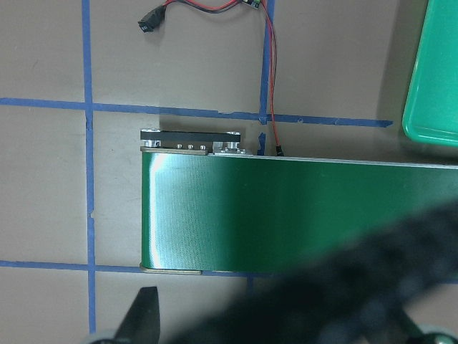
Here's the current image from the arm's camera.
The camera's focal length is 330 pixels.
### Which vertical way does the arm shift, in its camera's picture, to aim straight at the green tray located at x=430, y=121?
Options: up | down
up

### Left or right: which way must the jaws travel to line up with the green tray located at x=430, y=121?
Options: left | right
right

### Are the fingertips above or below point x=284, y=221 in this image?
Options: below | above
below

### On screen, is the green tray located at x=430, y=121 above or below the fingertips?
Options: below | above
above

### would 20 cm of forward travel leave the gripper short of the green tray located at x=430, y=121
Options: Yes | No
Yes

